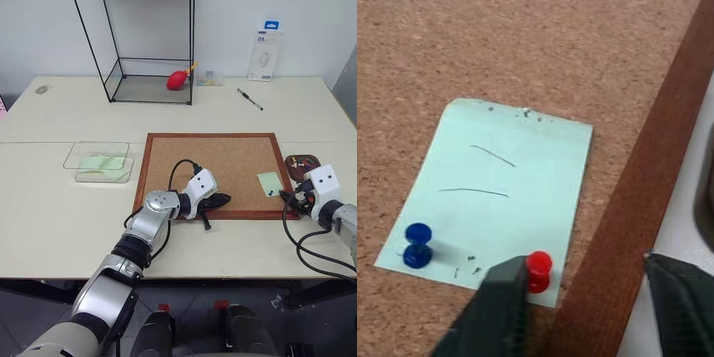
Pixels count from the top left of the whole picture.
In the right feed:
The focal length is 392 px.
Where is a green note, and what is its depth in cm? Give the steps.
Pixel: (497, 199)
Edge pixels: (417, 179), (574, 216)
Apparent size = sqrt((574 - 417)^2 + (216 - 179)^2) = 161 px
Physical size: about 5.0 cm
Depth = focal length * physical size / apparent size = 392 * 5.0 / 161 = 12.2 cm
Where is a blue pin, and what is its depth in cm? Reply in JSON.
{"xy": [418, 245], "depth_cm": 9.9}
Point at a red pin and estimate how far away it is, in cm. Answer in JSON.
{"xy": [539, 268], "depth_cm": 9.8}
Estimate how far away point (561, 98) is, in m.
0.149
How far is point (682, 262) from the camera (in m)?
0.090
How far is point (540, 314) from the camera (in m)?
0.102
